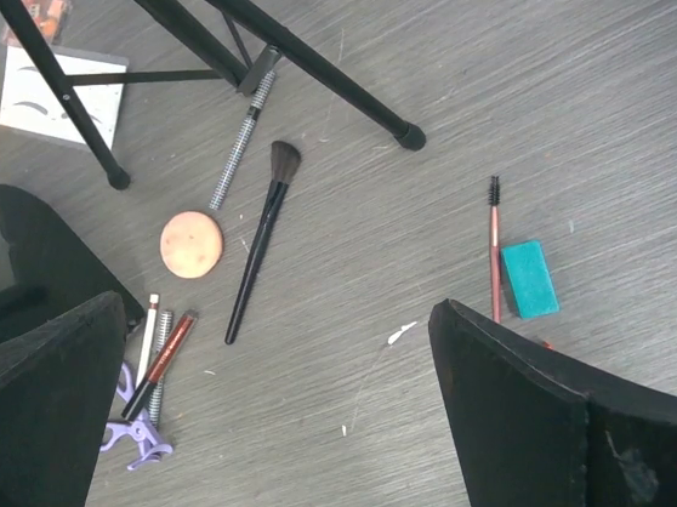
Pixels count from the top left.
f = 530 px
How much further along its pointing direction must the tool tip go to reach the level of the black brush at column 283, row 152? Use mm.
257 millimeters.

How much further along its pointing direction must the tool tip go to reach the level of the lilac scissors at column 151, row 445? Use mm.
76 millimeters.

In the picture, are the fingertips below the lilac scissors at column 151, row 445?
No.

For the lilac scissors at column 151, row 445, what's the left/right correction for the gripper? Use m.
Left 0.113 meters.

